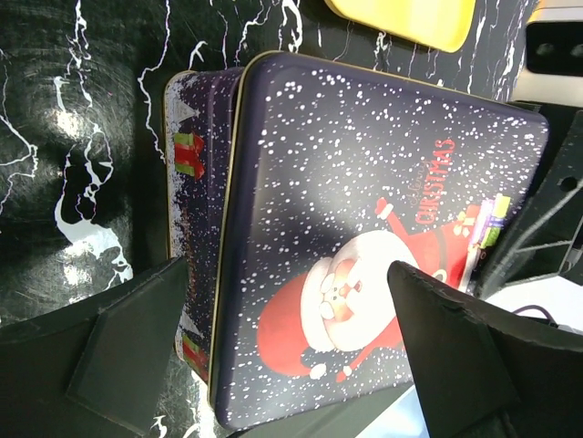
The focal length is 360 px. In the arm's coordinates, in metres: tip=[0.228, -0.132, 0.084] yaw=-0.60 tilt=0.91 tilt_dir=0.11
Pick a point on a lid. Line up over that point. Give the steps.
Lid: at (363, 169)
Spot straight below the gripper: (288, 268)
Offset right in the image ≈ 0.026 m
Offset up in the image ≈ 0.041 m
Image right, in the arm's axes = (cos(yaw), sin(yaw)) = (cos(-0.60), sin(-0.60)) = (0.825, -0.565)
Image up, in the arm's axes = (-sin(yaw), cos(yaw)) = (0.565, 0.825)
Move = offset right · image right + offset up · image up = 0.026 · (0.825, -0.565) + 0.041 · (0.565, 0.825) = (0.045, 0.019) m
Target = tip + move = (0.228, -0.132) + (0.045, 0.019) = (0.273, -0.113) m
Length of the move = √(0.045² + 0.019²) = 0.049 m
Lined up already (within 0.02 m)? 0.049 ≥ 0.02, so no
